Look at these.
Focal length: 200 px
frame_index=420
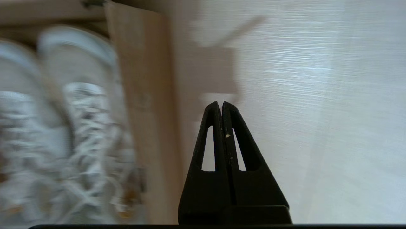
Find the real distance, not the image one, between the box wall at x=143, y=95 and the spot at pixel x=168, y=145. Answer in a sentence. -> It's about 0.077 m.
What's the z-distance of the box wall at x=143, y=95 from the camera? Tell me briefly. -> Maybe 0.205 m.
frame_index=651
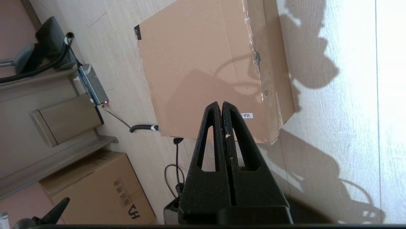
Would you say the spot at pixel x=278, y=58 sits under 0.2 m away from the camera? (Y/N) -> N.
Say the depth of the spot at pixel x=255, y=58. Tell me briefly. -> Around 0.349 m.
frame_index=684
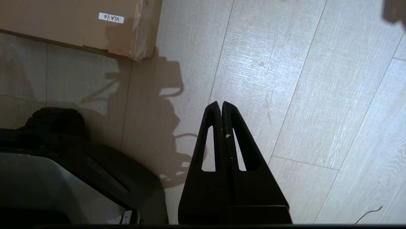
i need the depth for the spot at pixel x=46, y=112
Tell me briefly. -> Depth: 0.462 m.
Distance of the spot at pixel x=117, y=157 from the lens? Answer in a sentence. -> The camera is 0.540 m from the spot at pixel x=117, y=157.
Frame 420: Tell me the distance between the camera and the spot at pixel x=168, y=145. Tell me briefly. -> Around 0.255 m.
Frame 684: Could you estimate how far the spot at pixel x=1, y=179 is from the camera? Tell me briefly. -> Maybe 0.313 m.
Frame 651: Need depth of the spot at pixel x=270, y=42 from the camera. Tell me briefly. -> Roughly 0.387 m from the viewpoint.
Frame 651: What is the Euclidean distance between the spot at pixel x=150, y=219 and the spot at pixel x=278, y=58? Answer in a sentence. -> I get 1.333 m.
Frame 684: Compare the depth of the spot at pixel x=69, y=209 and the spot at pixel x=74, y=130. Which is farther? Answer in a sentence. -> My answer is the spot at pixel x=74, y=130.
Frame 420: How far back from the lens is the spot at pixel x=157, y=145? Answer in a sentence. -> The camera is 0.233 m from the spot at pixel x=157, y=145.
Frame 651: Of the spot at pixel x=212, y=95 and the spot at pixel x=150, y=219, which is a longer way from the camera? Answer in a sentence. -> The spot at pixel x=150, y=219 lies farther out.
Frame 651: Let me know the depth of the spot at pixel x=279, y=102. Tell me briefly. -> Estimated at 0.412 m.
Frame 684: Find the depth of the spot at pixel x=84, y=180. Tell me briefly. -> About 0.319 m from the camera.
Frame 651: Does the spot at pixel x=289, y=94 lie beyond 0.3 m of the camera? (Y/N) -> Y.
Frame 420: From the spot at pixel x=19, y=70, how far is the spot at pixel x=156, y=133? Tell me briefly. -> Somewhere around 0.189 m.
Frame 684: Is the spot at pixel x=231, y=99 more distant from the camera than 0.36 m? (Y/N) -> Y.
